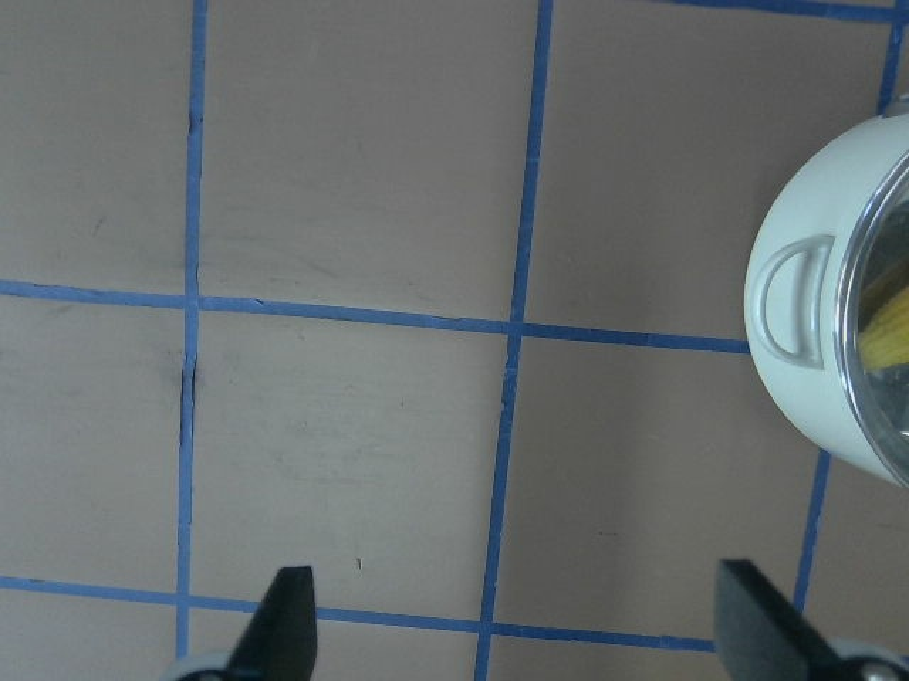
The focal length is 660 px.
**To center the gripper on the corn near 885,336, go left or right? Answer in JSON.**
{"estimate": "right"}

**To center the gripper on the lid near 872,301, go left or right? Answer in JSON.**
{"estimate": "right"}

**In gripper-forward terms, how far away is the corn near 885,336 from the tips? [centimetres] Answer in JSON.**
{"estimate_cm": 25.0}

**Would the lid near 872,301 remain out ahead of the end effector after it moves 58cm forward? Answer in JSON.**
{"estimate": false}

